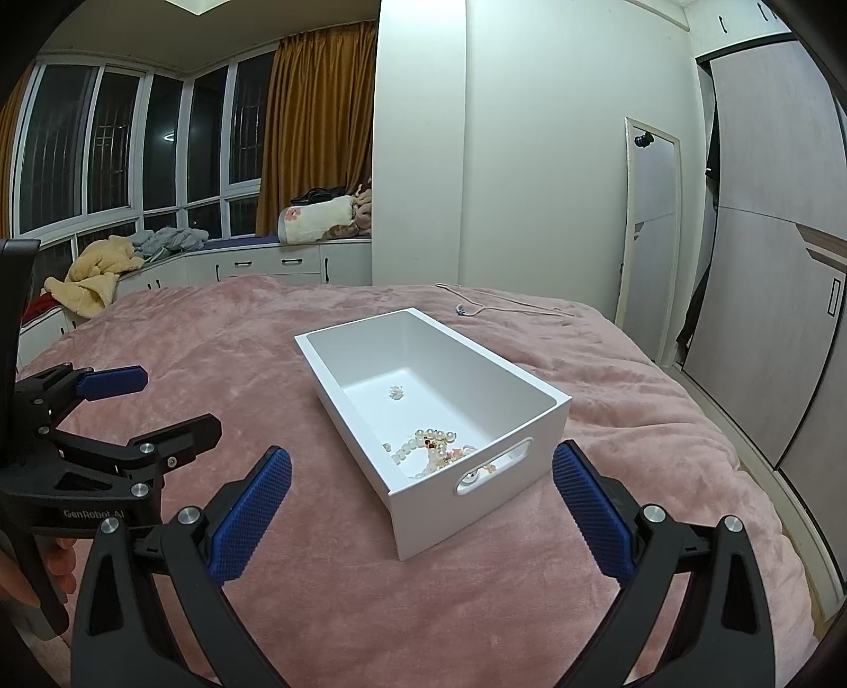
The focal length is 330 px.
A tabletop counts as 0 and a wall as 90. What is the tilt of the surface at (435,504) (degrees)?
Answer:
88 deg
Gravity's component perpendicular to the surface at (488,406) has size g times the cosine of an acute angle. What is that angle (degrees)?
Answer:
86 deg
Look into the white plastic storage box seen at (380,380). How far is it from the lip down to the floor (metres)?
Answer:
0.10 metres
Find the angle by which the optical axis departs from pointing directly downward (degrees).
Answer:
65 deg
